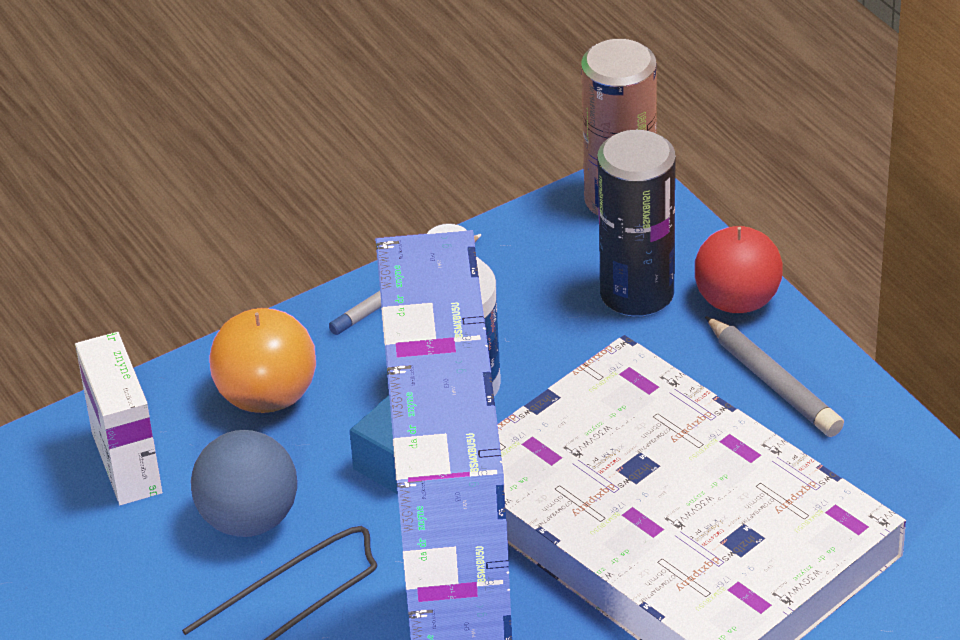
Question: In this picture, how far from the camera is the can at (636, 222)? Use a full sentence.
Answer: The can at (636, 222) appears at a camera distance of 6.4 ft.

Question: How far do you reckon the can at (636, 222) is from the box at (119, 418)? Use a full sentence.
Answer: The distance separating the can at (636, 222) and the box at (119, 418) is roughly 1.2 ft.

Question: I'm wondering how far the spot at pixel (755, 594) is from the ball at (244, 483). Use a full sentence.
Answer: The 3D distance between the ball at (244, 483) and the spot at pixel (755, 594) comes to 1.1 ft.

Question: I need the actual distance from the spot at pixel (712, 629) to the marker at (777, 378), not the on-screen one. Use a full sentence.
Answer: The distance separating the spot at pixel (712, 629) and the marker at (777, 378) is roughly 0.8 ft.

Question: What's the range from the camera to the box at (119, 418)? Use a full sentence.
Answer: Relative to the camera, the box at (119, 418) sits at a depth of 6.1 ft.

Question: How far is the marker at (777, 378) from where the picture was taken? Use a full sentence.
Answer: The camera is separated from the marker at (777, 378) by 6.4 ft.

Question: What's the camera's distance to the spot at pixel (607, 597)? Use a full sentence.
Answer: The spot at pixel (607, 597) lies at roughly 6.0 ft from the camera.

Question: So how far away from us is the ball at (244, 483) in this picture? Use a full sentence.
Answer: From the viewpoint of this photo, the ball at (244, 483) is 6.0 ft away.

